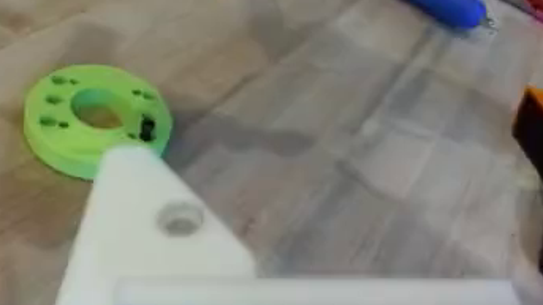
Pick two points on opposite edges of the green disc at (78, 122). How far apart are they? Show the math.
Real span ≈ 9.0 cm
Edge pixels: (27, 140), (159, 95)
Span in the image = sqrt((159 - 27)^2 + (140 - 95)^2) = 139 px
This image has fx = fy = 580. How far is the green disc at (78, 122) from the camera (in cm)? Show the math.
Distance from the camera = focal length * real span / span in the image = 580 * 9.0 / 139 = 37.6 cm
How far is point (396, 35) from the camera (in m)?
0.61
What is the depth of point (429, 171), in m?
0.45
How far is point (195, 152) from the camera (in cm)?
38.5
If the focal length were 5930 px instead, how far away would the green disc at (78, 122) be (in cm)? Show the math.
Distance from the camera = focal length * real span / span in the image = 5930 * 9.0 / 139 = 384.0 cm
